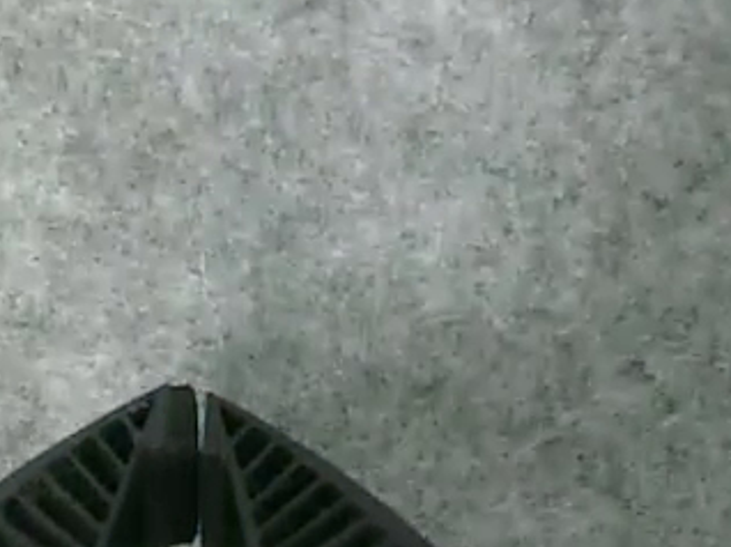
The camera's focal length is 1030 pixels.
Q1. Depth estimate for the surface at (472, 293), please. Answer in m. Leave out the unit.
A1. 0.135

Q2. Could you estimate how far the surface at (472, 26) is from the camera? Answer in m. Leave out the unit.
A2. 0.139

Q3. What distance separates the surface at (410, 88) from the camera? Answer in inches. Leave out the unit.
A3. 5.4

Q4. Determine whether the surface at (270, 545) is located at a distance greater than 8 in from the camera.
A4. no

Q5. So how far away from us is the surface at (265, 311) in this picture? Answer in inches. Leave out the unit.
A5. 5.2

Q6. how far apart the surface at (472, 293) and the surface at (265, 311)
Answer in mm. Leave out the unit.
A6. 27

